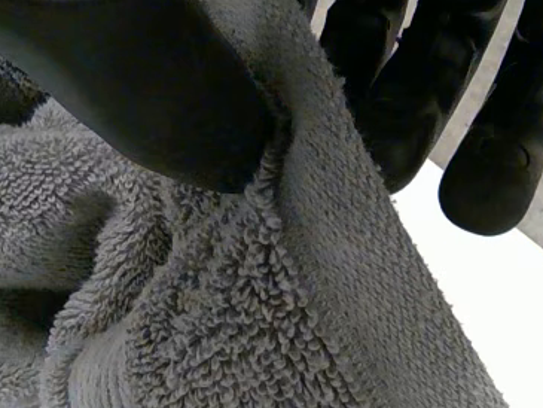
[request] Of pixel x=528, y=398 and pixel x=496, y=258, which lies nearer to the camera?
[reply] pixel x=528, y=398
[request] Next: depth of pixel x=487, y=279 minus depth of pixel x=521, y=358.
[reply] 7.6 cm
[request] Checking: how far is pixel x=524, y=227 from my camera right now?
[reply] 62.5 cm
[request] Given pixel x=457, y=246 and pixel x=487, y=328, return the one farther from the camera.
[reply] pixel x=457, y=246
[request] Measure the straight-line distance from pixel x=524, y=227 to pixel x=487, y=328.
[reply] 22.5 cm
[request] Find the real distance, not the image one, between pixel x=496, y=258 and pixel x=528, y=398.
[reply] 17.8 cm
